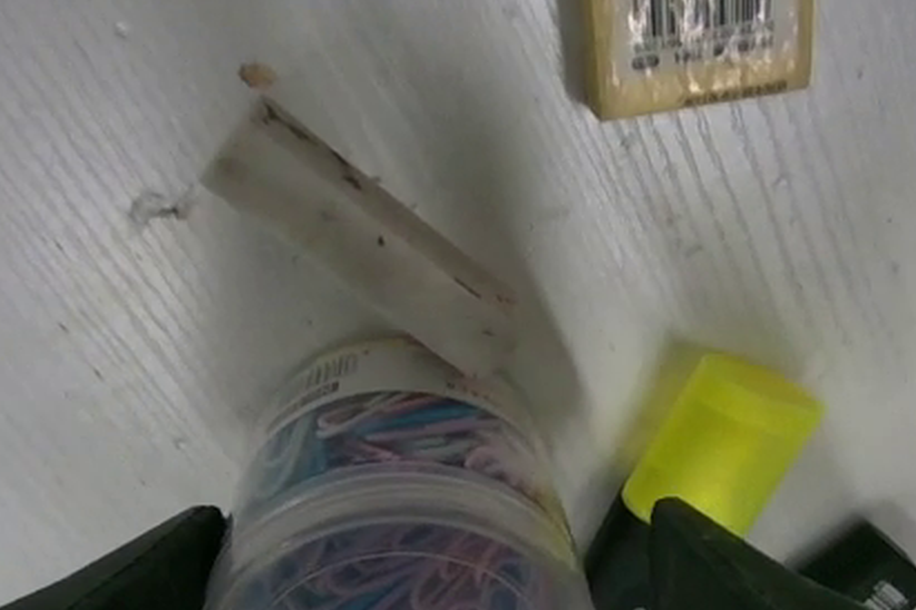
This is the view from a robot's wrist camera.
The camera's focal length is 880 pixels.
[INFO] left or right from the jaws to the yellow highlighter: right
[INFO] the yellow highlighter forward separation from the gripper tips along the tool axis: 0.7 inches
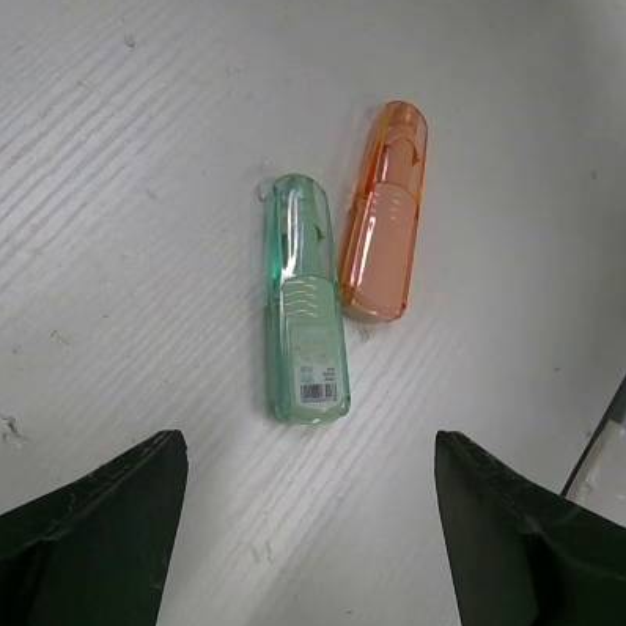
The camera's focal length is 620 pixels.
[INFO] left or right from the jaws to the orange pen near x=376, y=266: right
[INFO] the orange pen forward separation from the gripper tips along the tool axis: 3.4 inches
